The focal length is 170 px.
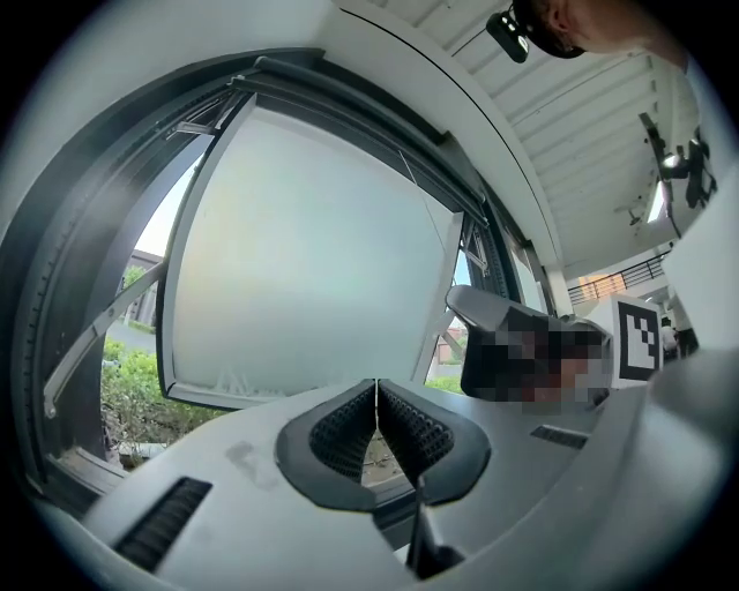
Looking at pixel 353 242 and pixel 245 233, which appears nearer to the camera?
pixel 245 233

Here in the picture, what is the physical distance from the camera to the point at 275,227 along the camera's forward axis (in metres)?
0.35

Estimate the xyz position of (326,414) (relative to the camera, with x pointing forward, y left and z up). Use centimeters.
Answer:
(6.3, 2.0, -5.0)

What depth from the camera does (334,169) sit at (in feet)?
1.30

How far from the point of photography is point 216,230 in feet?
0.94

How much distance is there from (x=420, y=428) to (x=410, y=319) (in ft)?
1.71

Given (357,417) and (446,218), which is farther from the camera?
(446,218)

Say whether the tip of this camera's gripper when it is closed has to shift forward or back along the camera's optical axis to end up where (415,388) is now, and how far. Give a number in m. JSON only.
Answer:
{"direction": "back", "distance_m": 0.020}

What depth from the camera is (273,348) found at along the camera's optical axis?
372 millimetres

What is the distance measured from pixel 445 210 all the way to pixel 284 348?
0.70 metres

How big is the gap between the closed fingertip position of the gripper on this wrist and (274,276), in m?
0.36

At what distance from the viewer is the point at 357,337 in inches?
18.98

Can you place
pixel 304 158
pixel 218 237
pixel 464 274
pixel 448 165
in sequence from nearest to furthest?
pixel 218 237 → pixel 304 158 → pixel 448 165 → pixel 464 274

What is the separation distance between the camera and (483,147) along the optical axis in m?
0.86

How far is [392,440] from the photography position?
8.5 centimetres

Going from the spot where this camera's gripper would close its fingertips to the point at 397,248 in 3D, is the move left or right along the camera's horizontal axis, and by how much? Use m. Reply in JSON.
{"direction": "right", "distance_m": 0.065}

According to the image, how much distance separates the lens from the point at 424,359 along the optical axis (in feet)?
1.99

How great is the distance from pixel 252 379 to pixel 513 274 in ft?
2.50

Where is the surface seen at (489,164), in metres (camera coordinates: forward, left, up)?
(0.971, -0.847, 0.963)

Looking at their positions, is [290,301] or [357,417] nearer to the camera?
[357,417]

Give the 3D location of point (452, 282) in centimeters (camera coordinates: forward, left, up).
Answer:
(59.9, -28.1, 4.5)

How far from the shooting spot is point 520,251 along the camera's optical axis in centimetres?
166.9

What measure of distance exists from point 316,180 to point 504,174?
4.846 feet

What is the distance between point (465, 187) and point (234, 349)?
82.2 centimetres

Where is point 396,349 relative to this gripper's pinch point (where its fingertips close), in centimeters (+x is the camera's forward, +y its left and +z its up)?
(44.6, -6.6, -12.5)

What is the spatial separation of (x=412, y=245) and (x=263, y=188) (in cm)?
44.5

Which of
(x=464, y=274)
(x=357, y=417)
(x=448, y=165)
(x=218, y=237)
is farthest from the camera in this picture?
(x=464, y=274)
